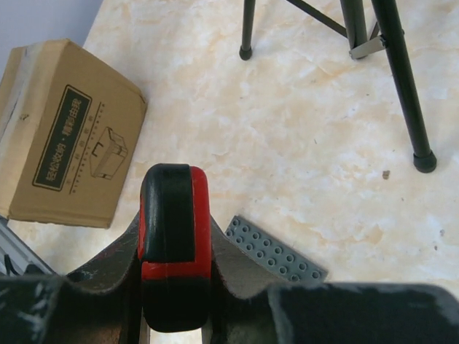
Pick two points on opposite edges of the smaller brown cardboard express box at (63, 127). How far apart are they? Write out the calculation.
True span ≈ 24.3 cm
Endpoints: (30, 220), (91, 54)
Span in pixels = √((91 − 30)² + (220 − 54)²) = 177 px
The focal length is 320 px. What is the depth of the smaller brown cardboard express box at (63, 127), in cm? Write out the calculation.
Depth = focal length × true span / span in pixels = 320 × 24.3 / 177 = 43.9 cm
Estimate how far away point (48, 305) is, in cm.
3.2
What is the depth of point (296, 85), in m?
0.421
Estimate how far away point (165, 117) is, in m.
0.536
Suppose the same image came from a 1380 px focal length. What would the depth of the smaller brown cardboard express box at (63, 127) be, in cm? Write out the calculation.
Depth = focal length × true span / span in pixels = 1380 × 24.3 / 177 = 189.5 cm
